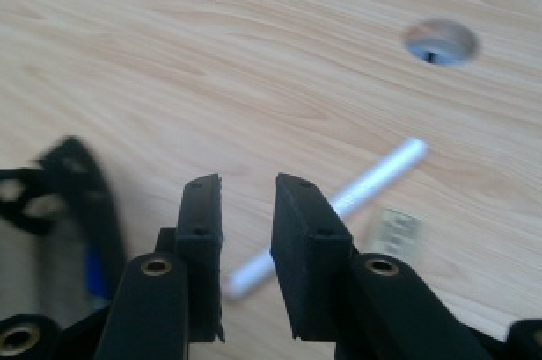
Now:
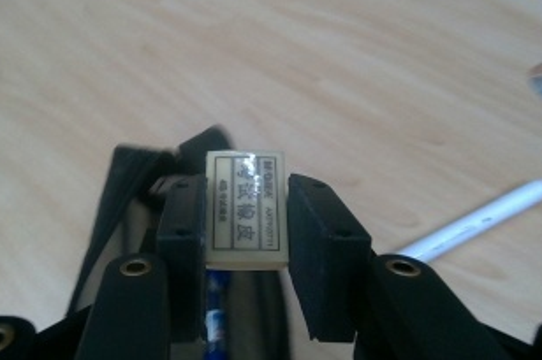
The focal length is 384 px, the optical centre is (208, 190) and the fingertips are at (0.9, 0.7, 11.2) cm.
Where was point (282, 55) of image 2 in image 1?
[165, 55]
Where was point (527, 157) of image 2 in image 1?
[405, 118]
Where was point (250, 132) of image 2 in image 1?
[136, 137]
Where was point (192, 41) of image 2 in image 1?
[76, 54]
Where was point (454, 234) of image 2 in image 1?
[342, 205]
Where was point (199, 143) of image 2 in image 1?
[59, 154]
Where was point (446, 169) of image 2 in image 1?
[330, 142]
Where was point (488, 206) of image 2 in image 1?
[370, 172]
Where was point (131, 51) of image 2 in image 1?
[13, 74]
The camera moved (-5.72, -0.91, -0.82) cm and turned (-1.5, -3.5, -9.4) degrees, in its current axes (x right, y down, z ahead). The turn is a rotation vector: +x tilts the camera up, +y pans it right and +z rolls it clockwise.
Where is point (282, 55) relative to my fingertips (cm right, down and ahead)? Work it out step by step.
Match in image 1: (165, 55)
Lens distortion: small
With the camera's turn undone = (165, 55) rotated by (1.5, 3.5, 9.4) degrees = (212, 41)
Disparity in x = 212 - 282 = -70 px
Pixels from centre = 212 - 208 = 4 px
Depth = (focal length * move right - pixels from centre * move ahead) / disparity = (384 * (-5.72) - 4 * (-0.82)) / (-70) = (-2196.48 - (-3.28)) / (-70) = -2193.2 / (-70) = 31.3 cm
Right of the camera: about 6.1 cm
Down from the camera: about -11.2 cm
From the fingertips = (right, down, depth) - fingertips = (6.1, -11.2, 31.3) - (0.9, 0.7, 11.2) = (5.2, -11.9, 20.1) cm
Between the fingers? no
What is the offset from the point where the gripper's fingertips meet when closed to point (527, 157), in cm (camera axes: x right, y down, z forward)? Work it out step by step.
Match in image 1: (405, 118)
Lens distortion: small
With the camera's turn undone = (405, 118) rotated by (1.5, 3.5, 9.4) degrees = (447, 141)
Disparity in x = 447 - 527 = -80 px
Pixels from centre = 447 - 208 = 239 px
Depth = (focal length * move right - pixels from centre * move ahead) / disparity = (384 * (-5.72) - 239 * (-0.82)) / (-80) = (-2196.48 - (-195.98)) / (-80) = -2000.5 / (-80) = 25.0 cm
Right of the camera: about 21.0 cm
Down from the camera: about -2.2 cm
From the fingertips = (right, down, depth) - fingertips = (21.0, -2.2, 25.0) - (0.9, 0.7, 11.2) = (20.1, -2.9, 13.8) cm
Between the fingers? no
